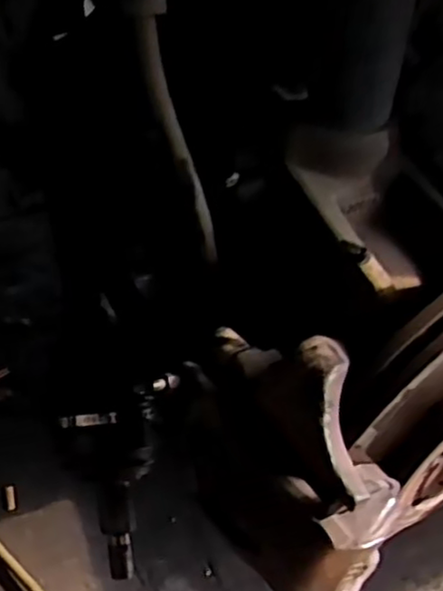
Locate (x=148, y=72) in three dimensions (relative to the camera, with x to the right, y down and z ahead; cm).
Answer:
(-3.7, -10.5, 36.3)

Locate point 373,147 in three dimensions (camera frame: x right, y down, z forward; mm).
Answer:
(81, -75, 403)

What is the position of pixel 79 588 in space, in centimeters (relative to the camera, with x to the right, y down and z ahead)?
(-16.8, 34.6, 76.6)

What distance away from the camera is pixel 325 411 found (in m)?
0.311

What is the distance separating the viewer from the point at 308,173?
0.399 meters

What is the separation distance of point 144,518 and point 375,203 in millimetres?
524

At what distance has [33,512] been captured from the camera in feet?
2.709

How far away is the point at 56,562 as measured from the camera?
2.580 feet

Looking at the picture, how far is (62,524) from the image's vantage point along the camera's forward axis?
0.825 m

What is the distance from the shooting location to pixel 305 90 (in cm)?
39.2

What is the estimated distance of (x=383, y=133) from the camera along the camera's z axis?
0.403 meters

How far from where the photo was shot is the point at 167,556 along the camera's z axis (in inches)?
31.06

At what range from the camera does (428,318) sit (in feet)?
1.058
